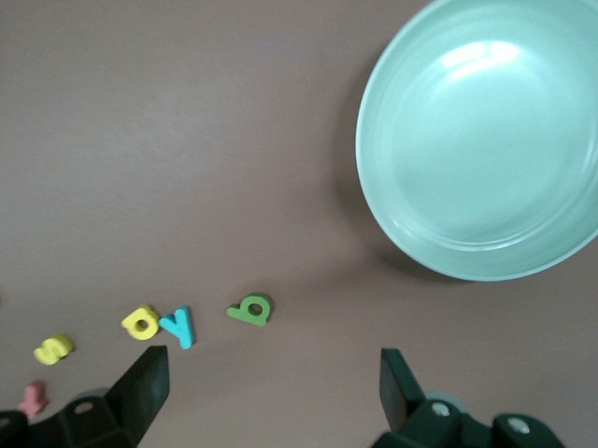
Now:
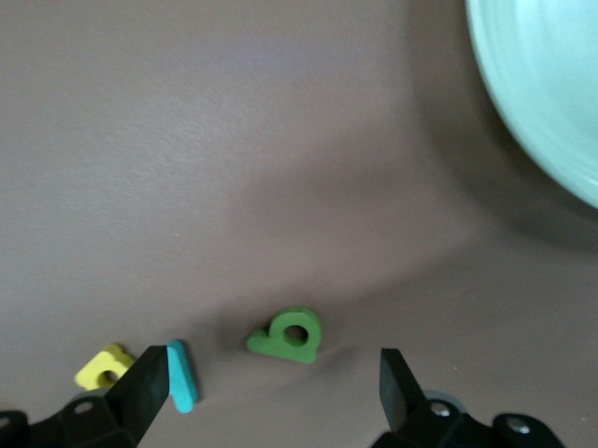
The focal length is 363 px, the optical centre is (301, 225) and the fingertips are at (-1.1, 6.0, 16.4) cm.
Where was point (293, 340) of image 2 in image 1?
[253, 312]
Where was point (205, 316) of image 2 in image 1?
[202, 291]
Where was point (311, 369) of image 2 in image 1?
[263, 330]
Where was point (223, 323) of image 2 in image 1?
[213, 296]
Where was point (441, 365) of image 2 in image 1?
[338, 335]
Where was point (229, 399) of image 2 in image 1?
[212, 343]
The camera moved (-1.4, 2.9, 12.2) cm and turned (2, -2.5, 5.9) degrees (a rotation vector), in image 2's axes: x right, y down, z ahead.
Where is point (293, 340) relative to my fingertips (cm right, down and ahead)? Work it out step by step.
In image 1: (253, 312)
Lens distortion: small, but the shift is too small to rely on once the turn is undone
Estimated depth: about 17.2 cm
Right of the camera = (x - centre x) * depth / focal length = (293 - 301) * 17.2 / 363 = -0.4 cm
Down from the camera = (y - centre y) * depth / focal length = (340 - 225) * 17.2 / 363 = 5.4 cm
Offset = (right, down, depth) - fingertips = (-0.4, 5.4, 17.2) - (-1.1, 6.0, 16.4) = (0.7, -0.6, 0.8) cm
Between the fingers? maybe
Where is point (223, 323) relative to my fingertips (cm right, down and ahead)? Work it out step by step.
In image 1: (213, 296)
Lens distortion: small, but the shift is too small to rely on once the turn is undone
Estimated depth: about 17.4 cm
Right of the camera = (x - centre x) * depth / focal length = (223 - 301) * 17.4 / 363 = -3.7 cm
Down from the camera = (y - centre y) * depth / focal length = (323 - 225) * 17.4 / 363 = 4.7 cm
Offset = (right, down, depth) - fingertips = (-3.7, 4.7, 17.4) - (-1.1, 6.0, 16.4) = (-2.6, -1.3, 1.0) cm
Between the fingers? maybe
